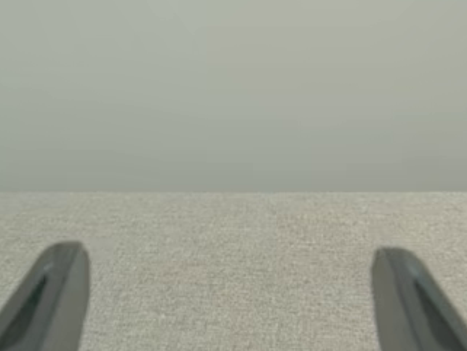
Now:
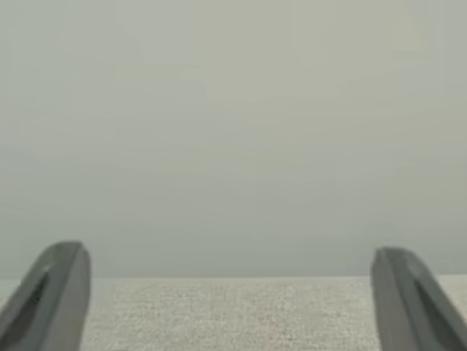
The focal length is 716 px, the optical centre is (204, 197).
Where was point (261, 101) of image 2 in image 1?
[281, 23]
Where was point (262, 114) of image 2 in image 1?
[282, 36]
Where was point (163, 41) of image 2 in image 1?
out of view
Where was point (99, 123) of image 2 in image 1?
[122, 44]
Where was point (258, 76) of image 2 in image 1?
out of view
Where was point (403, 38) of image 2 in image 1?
out of view
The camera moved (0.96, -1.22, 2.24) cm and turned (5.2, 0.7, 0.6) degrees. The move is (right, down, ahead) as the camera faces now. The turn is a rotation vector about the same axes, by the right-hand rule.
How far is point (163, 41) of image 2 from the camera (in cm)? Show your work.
In image 1: out of view, so can't triangulate
Depth ≈ 59.1 cm
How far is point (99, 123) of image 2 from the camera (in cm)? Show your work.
In image 1: (122, 44)
Lens distortion: small
Corrected for the turn = (122, 44) rotated by (-5.2, -0.7, -0.6) degrees = (113, 112)
Shift in x = 113 - 99 = 14 px
Pixels from centre = 113 - 204 = -91 px
Depth = (focal length * move right - pixels from centre * move ahead) / shift = (716 * 0.96 - (-91) * 2.24) / 14 = (687.36 - (-203.84)) / 14 = 891.2 / 14 = 63.7 cm
